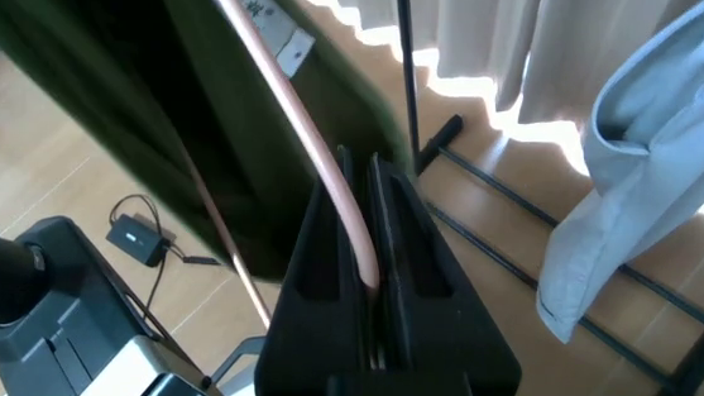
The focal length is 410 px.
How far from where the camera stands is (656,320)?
881 millimetres

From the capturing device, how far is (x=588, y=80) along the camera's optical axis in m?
0.817

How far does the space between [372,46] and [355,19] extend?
96 mm

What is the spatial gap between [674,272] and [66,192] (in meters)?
1.892

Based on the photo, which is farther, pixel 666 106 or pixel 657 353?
pixel 657 353

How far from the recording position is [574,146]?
103.3cm

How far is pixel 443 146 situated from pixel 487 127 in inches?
4.79

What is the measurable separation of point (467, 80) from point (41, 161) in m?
1.681

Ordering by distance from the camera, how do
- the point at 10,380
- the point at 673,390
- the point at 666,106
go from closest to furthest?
the point at 666,106
the point at 10,380
the point at 673,390

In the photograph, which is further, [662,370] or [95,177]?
[95,177]

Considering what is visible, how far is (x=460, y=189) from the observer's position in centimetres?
107.2

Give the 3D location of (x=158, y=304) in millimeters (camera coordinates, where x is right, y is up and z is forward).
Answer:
(-584, -321, 1218)

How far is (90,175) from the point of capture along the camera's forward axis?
152.6 cm

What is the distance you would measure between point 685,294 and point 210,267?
116.2cm

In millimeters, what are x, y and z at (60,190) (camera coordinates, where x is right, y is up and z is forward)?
(-1136, 29, 1535)

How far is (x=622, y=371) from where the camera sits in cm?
86.4

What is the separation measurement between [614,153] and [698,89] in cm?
8.4

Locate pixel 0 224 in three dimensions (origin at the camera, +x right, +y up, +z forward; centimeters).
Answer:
(-139.4, -10.6, 155.1)

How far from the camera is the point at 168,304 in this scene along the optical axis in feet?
3.969

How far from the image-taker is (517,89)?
0.980 m

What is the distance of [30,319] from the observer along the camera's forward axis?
16.55 inches

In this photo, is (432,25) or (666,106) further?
(432,25)

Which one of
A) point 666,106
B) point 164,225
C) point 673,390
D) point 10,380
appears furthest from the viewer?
point 164,225
